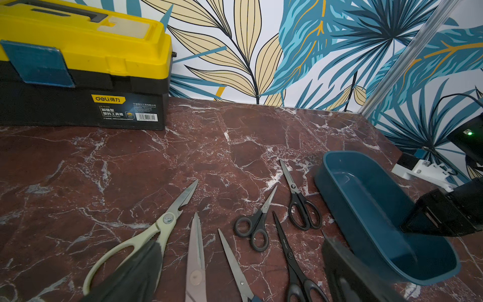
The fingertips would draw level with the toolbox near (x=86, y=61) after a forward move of 236 millimetres.
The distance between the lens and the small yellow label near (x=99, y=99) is 321 millimetres.
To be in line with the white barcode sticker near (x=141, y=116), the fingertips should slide 217 millimetres left.
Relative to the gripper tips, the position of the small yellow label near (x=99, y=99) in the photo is higher.
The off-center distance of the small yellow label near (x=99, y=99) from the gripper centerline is 269 millimetres left.
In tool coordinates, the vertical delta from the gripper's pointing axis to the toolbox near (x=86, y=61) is 85 millimetres up.
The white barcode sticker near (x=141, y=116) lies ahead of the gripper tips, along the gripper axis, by 296 millimetres.
